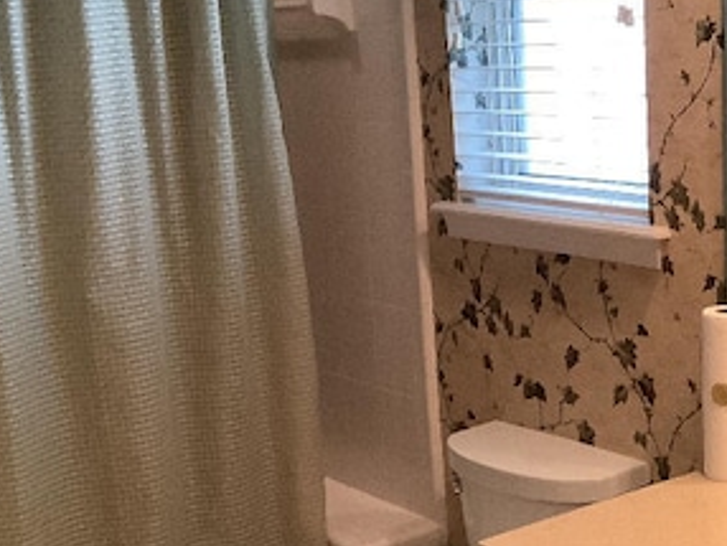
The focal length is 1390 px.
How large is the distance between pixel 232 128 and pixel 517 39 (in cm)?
57

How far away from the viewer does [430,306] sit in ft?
9.39

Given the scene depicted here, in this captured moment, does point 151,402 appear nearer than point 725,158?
No

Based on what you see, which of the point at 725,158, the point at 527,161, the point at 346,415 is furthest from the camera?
the point at 346,415

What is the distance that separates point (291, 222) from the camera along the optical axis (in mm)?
2778

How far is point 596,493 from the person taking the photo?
2.28m

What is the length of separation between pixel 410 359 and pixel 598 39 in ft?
2.76

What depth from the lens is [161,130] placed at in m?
2.65

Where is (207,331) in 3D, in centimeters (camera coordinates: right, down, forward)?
(-30, 12, 273)

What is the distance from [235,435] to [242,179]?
1.67 ft

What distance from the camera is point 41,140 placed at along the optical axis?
8.34 ft

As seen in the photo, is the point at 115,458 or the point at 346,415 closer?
the point at 115,458

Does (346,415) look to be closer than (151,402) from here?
No

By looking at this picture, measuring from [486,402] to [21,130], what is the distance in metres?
1.02

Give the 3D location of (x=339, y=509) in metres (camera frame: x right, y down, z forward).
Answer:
(-0.05, 0.53, 3.07)

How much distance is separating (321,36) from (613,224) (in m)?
0.93

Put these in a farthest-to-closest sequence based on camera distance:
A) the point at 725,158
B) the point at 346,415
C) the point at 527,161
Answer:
the point at 346,415, the point at 527,161, the point at 725,158

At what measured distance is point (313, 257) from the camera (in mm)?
3181

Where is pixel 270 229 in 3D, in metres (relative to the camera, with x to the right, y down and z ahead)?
(-0.18, -0.08, 2.78)

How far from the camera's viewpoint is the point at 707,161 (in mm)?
2169

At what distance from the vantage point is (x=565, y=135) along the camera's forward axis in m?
2.51

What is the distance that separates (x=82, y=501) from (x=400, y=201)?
0.87 metres

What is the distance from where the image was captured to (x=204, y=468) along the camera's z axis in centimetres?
277
